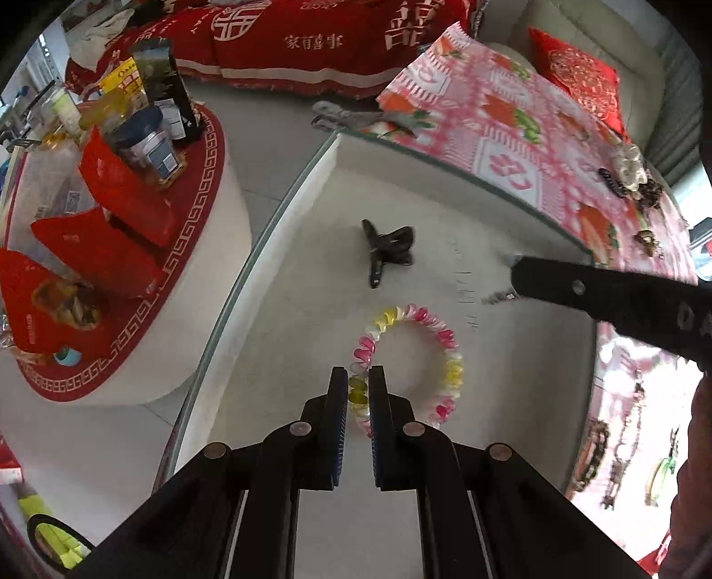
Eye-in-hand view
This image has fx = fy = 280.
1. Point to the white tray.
x=306, y=207
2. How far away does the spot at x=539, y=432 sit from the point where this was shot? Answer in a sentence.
The estimated depth of the spot at x=539, y=432 from the camera is 13.5 centimetres.
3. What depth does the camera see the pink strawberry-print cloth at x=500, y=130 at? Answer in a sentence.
From the look of it, the pink strawberry-print cloth at x=500, y=130 is 23.7 centimetres from the camera.
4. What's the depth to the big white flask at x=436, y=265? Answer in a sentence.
I can't find the big white flask in this picture.
